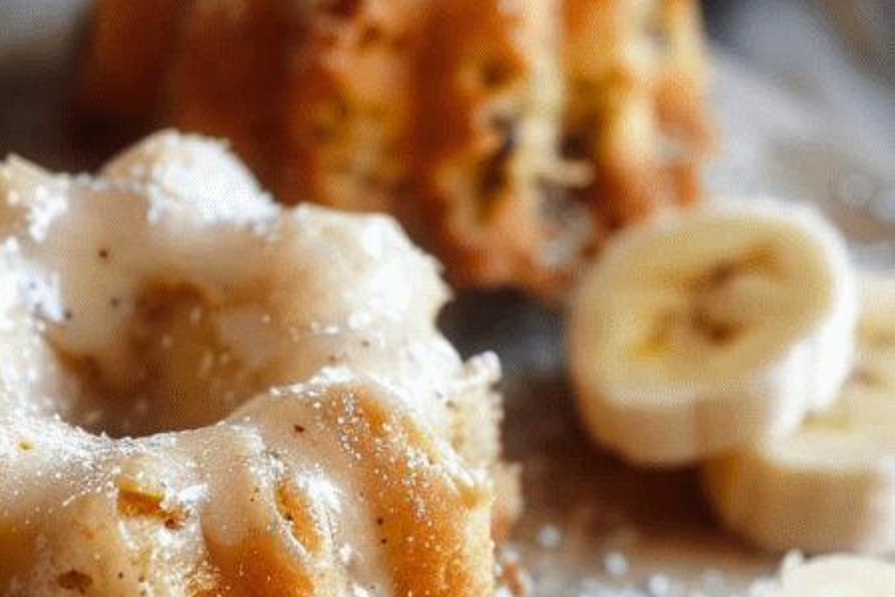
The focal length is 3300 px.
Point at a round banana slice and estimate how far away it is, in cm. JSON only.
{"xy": [712, 330], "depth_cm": 39.3}
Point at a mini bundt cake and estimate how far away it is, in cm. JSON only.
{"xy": [114, 530], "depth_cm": 32.1}
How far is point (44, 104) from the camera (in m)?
0.458
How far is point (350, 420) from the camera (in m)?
0.332
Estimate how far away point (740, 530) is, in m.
0.391
